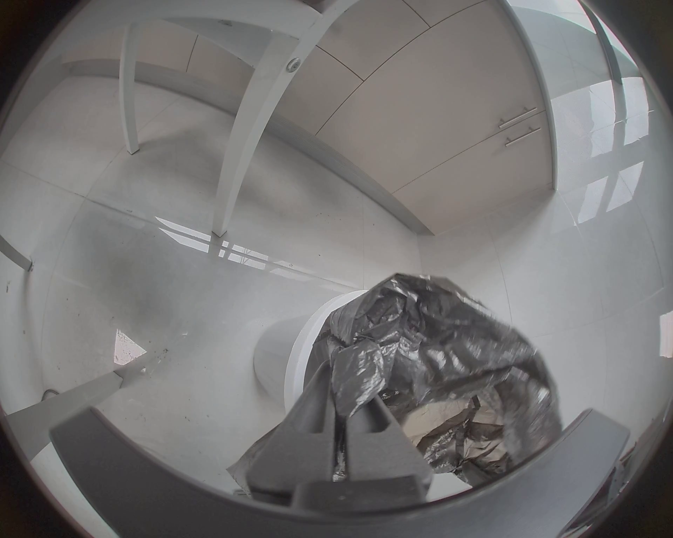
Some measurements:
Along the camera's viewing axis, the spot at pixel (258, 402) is 30.8 centimeters out.
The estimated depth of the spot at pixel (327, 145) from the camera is 54.8 centimeters.
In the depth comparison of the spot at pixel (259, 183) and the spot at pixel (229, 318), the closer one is the spot at pixel (229, 318).
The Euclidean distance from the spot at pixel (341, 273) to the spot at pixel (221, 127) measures 60.6 centimeters.
